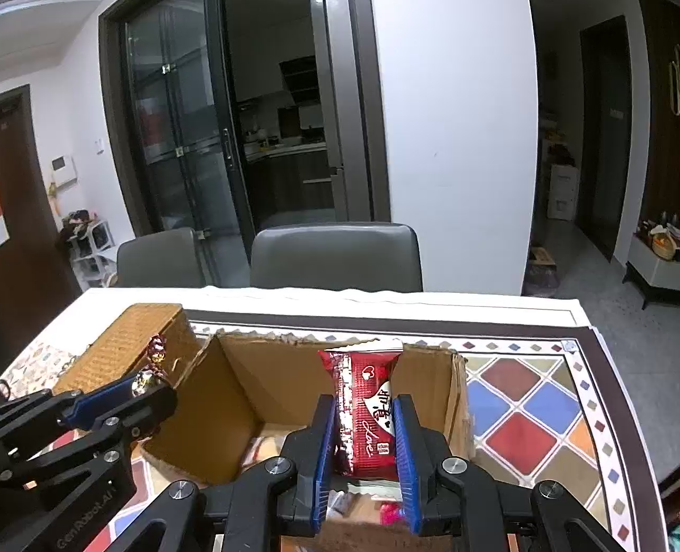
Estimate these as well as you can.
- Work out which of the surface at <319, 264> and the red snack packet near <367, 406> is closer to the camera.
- The red snack packet near <367, 406>
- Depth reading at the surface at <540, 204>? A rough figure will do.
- ~287 cm
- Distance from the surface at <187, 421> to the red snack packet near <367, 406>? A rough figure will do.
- ~22 cm
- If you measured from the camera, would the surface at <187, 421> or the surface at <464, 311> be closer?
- The surface at <187, 421>
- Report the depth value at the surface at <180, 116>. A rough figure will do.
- ~144 cm
